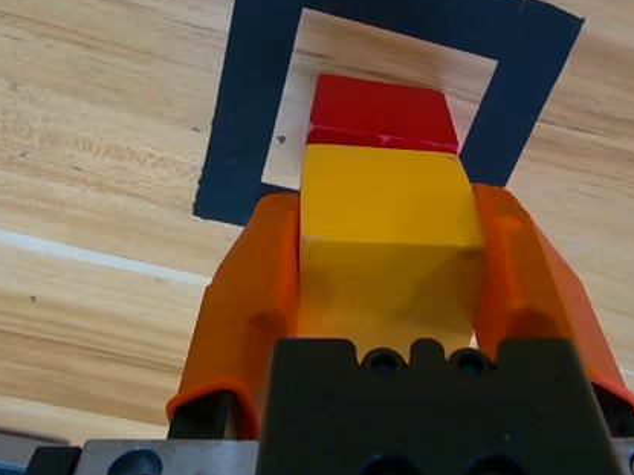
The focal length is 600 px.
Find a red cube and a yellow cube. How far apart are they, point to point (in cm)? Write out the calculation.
Red cube: pixel (382, 115), depth: about 16.3 cm
Yellow cube: pixel (388, 239), depth: about 12.2 cm
Gap in the image plane: about 2.9 cm
Depth gap = 16.3 - 12.2 = 4.1 cm
Total distance = sqrt(gap in the image plane^2 + depth gap^2) = sqrt(2.9^2 + 4.1^2) = 5.0 cm
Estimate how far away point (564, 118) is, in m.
0.196
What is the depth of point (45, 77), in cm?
18.9
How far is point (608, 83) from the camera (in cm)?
19.0
